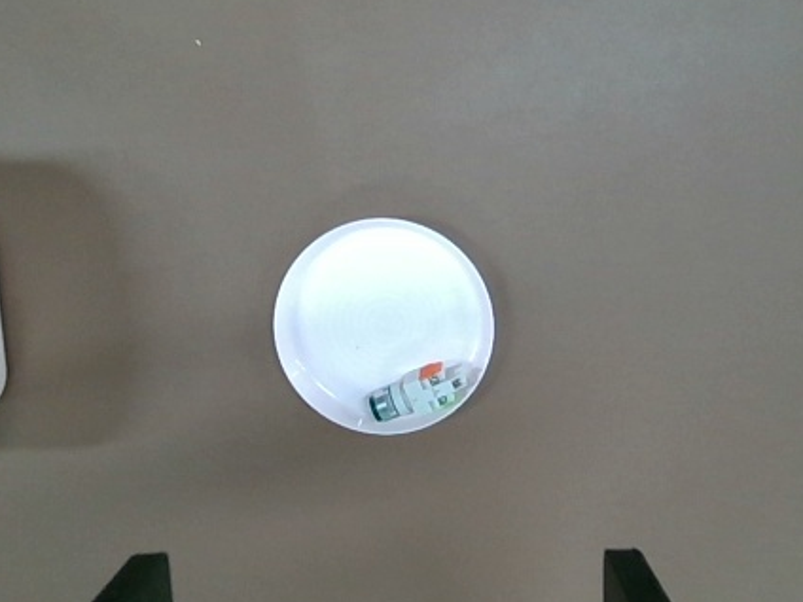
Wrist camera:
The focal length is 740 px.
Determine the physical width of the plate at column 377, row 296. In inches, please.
7.3in
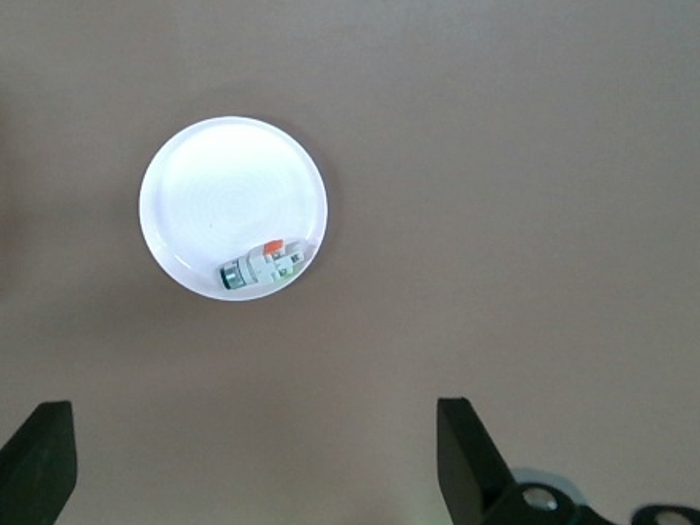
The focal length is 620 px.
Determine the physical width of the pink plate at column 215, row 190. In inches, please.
7.3in
